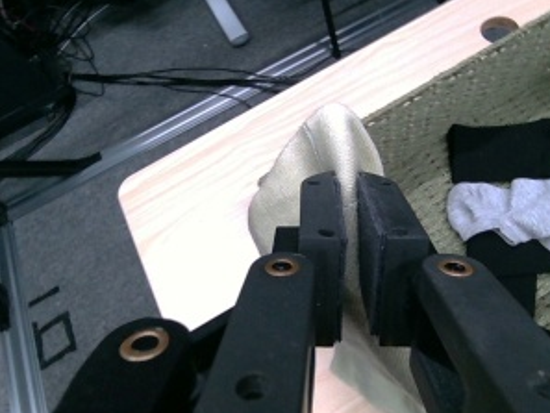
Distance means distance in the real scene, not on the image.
d(the spot at pixel <28, 8>, the spot at pixel <162, 269>): 175 centimeters.
z offset the spot at pixel <95, 212> from the spot at pixel <237, 287>: 90 centimeters.
depth offset the spot at pixel <154, 104> relative to the spot at pixel <289, 104>: 97 centimeters.
greater camera distance (the spot at pixel <106, 84>, the spot at pixel <162, 269>): The spot at pixel <106, 84>.
